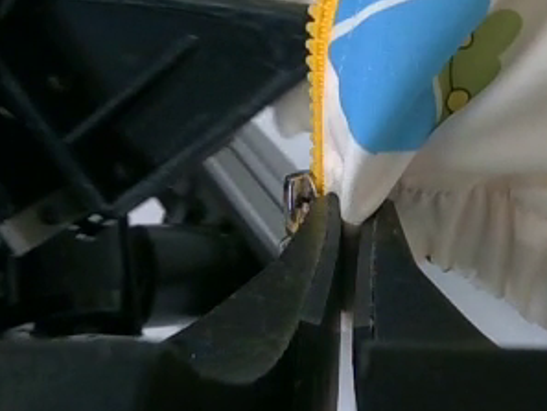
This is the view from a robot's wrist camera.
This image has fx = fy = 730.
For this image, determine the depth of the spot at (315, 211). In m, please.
0.135
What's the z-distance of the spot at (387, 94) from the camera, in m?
0.125
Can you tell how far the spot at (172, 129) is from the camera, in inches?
7.7
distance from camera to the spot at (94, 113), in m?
0.200
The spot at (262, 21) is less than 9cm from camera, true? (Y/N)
N
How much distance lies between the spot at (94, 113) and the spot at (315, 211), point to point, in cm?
8.9
